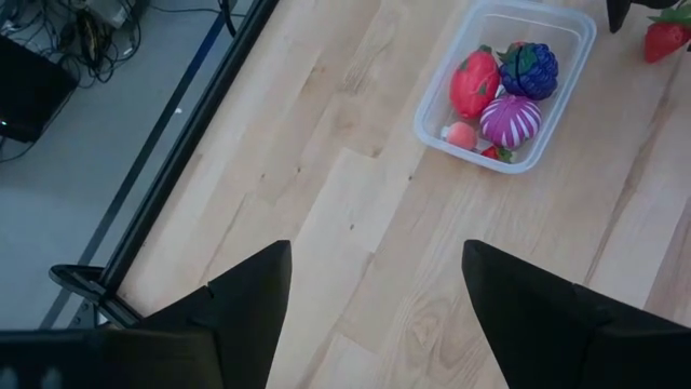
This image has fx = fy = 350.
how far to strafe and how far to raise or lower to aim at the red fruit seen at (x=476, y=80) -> 11.6 centimeters to the right, 4.7 centimeters up
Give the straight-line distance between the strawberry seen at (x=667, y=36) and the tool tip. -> about 39.5 centimeters
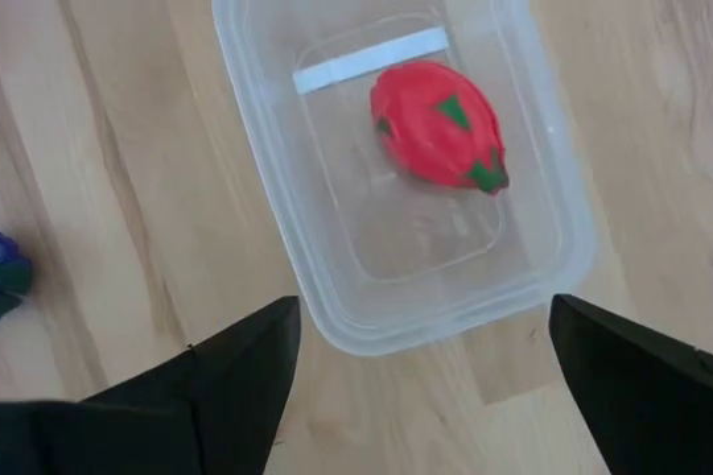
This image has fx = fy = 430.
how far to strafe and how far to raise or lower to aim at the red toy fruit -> 1.1 centimeters to the right, 4.0 centimeters up
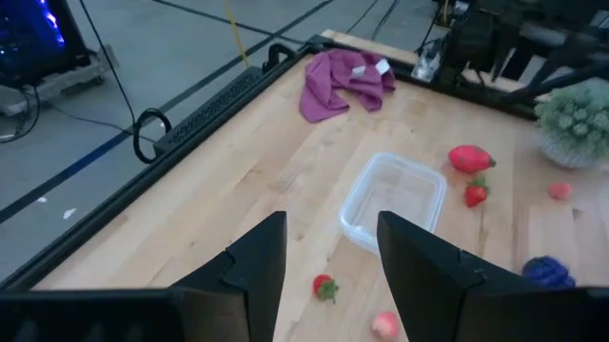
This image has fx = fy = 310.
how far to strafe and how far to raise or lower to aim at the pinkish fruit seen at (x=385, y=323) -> 8.0 centimeters to the right, 22.7 centimeters down
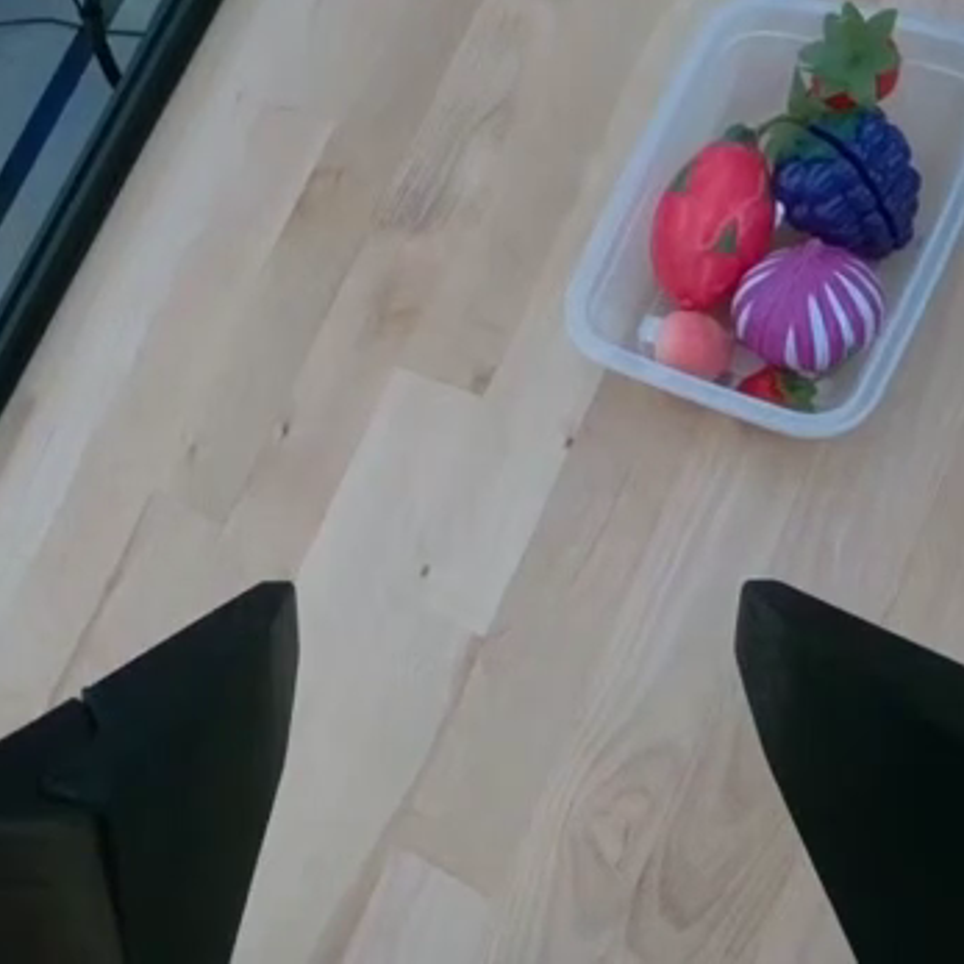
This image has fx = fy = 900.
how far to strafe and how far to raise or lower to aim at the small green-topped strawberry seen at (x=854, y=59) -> 14.1 centimeters to the right, 8.6 centimeters up
